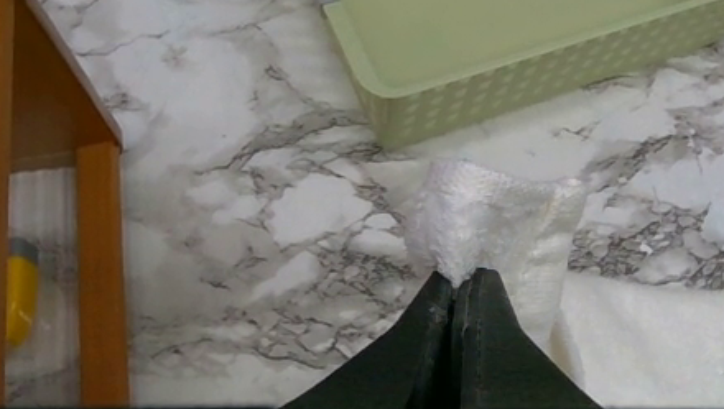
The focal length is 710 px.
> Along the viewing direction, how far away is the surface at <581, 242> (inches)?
Approximately 16.6 in.
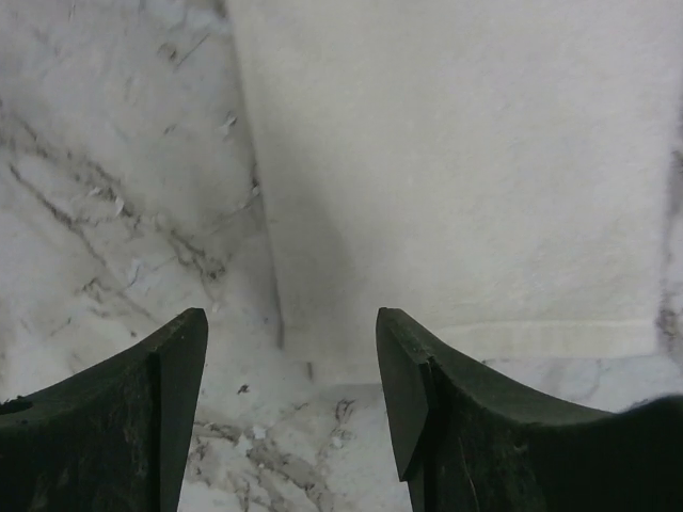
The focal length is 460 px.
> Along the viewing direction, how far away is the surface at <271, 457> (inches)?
Approximately 8.7 in.
